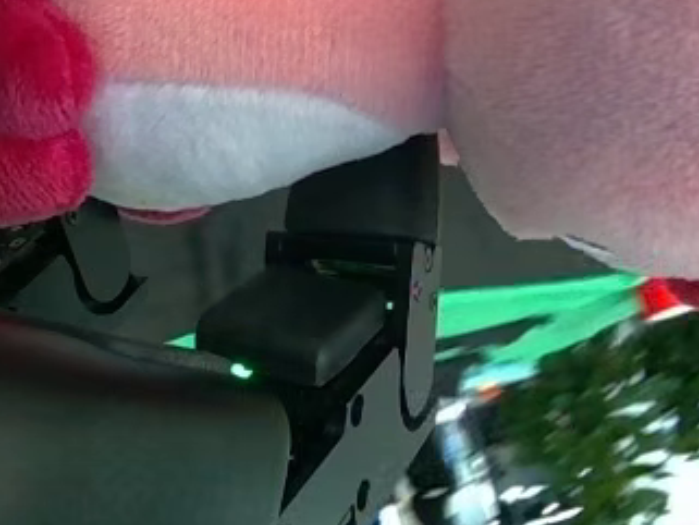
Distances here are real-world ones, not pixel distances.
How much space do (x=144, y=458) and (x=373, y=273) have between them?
2.85 inches

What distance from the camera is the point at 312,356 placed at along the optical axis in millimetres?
114

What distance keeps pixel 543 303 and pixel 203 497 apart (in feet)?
2.983

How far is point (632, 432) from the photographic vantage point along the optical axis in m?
3.595

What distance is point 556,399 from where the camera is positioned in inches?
143.19

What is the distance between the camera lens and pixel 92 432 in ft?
0.224

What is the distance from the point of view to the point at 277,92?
0.306ft

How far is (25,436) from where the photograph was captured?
63 mm

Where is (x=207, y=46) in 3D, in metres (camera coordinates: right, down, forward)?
(-0.015, -0.023, 0.089)

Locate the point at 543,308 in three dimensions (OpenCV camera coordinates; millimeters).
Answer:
(218, 50, 990)

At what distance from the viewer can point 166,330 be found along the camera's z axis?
0.779 meters

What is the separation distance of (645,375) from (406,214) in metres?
3.701

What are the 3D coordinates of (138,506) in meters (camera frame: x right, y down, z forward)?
(-0.017, 0.020, 0.072)

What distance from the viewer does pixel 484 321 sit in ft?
3.274

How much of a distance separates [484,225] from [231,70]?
794 millimetres

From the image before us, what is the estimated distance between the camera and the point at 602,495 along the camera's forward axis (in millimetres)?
3600
